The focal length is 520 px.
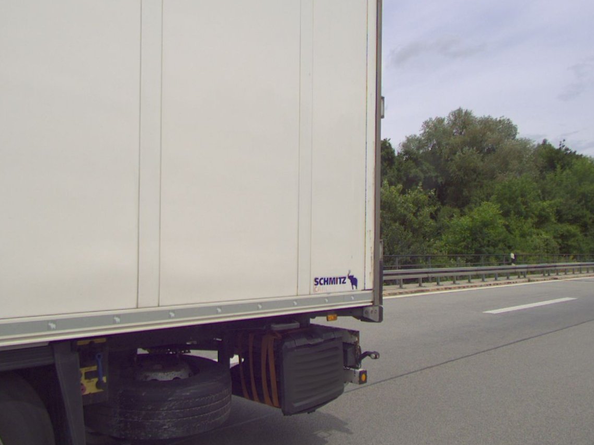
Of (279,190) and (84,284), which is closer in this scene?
(84,284)

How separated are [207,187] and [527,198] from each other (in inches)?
1819

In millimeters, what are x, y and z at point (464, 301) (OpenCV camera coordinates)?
(4505, 2084, 15009)

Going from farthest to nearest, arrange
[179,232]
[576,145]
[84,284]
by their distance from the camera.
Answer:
1. [576,145]
2. [179,232]
3. [84,284]

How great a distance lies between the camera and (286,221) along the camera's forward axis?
330 centimetres

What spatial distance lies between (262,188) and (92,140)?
1.14 metres

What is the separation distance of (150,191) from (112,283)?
1.61 feet

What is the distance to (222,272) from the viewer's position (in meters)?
2.93

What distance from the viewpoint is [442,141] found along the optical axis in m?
66.2

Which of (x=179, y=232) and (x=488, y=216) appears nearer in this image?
(x=179, y=232)

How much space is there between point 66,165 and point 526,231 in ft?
147

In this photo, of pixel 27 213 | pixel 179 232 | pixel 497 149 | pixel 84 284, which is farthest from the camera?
pixel 497 149

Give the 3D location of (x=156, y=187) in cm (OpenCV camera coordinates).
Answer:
(-72, -18, 258)

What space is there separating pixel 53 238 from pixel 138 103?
79cm

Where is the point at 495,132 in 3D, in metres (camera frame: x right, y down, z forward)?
(20.42, -9.00, 58.73)

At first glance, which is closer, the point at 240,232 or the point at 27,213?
the point at 27,213

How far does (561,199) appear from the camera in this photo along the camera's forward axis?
45.0m

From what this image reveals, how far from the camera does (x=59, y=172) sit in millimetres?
2199

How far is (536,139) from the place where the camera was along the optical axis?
5870 cm

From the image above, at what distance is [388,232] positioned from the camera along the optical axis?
3898 centimetres

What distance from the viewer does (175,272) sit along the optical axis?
8.76 feet

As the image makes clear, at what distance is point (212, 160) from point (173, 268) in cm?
64

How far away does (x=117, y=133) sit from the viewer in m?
2.45
